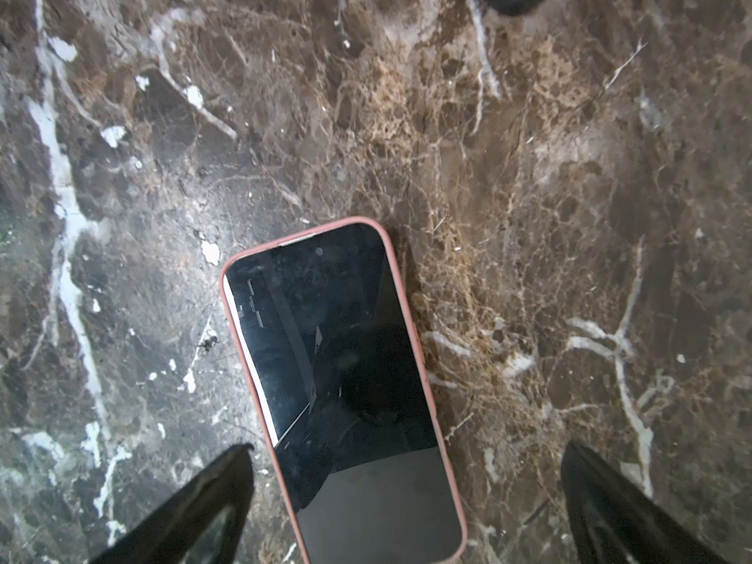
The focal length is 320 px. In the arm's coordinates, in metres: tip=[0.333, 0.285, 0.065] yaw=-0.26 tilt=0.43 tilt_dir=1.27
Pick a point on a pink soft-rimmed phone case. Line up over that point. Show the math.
Pink soft-rimmed phone case: at (373, 224)
Where the gripper would land: (400, 400)
Error right in the image ~ -0.011 m
Error up in the image ~ 0.071 m
Image right, in the arm's axes = (cos(yaw), sin(yaw)) = (cos(-0.26), sin(-0.26)) = (0.966, -0.257)
Image up, in the arm's axes = (-sin(yaw), cos(yaw)) = (0.257, 0.966)
Move = error right * image right + error up * image up = -0.011 * (0.966, -0.257) + 0.071 * (0.257, 0.966) = (0.008, 0.071) m
Target = tip + move = (0.333, 0.285) + (0.008, 0.071) = (0.341, 0.356) m
Distance to move = sqrt(0.008**2 + 0.071**2) = 0.071 m
Lined up already (within 0.02 m)? 0.071 >= 0.02, so no
